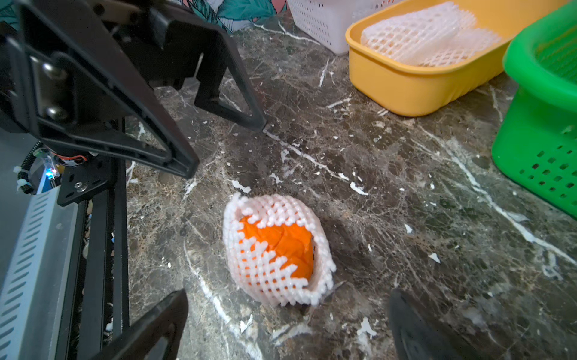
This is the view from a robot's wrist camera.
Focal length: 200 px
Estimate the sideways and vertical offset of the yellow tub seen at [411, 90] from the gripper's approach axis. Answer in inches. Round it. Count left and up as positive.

-6, 3

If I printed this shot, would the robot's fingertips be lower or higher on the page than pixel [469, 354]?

higher

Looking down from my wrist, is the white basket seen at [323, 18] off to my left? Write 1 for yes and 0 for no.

0

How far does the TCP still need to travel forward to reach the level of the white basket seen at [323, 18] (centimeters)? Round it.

36

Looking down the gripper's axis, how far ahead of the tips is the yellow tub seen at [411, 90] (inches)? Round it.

7

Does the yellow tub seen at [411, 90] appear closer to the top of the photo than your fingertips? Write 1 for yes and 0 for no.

1

